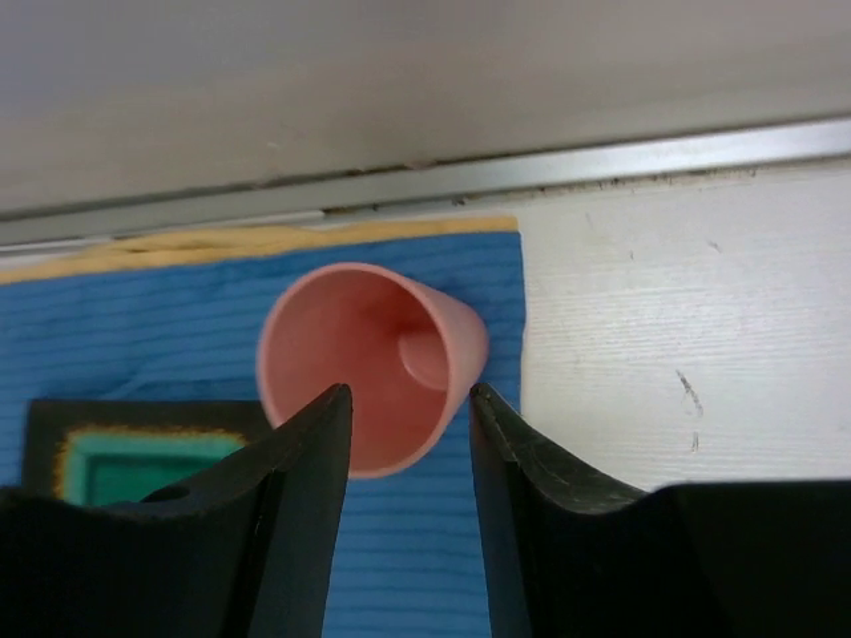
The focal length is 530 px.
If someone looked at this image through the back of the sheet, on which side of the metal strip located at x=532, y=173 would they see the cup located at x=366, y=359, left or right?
Right
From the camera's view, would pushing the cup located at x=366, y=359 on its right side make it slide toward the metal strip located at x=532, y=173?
No
